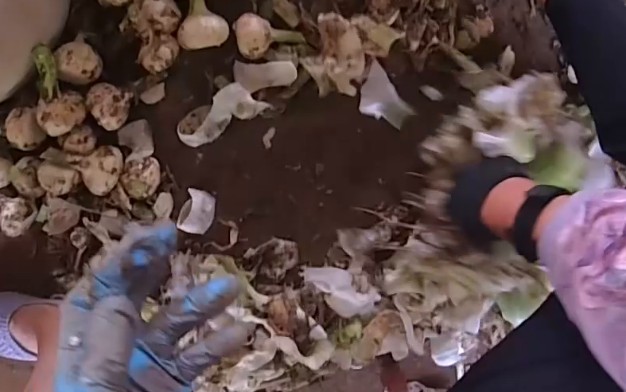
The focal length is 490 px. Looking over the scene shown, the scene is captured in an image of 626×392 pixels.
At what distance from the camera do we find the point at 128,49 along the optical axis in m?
0.49

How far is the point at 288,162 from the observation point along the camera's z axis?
55.8 cm

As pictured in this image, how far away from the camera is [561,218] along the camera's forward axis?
1.053 feet

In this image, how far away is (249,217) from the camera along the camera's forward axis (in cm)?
56.9

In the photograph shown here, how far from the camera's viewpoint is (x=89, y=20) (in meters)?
0.47

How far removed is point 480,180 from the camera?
48.7 centimetres

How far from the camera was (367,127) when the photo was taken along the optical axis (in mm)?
562

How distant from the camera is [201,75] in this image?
508 millimetres

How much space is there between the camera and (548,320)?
0.41m
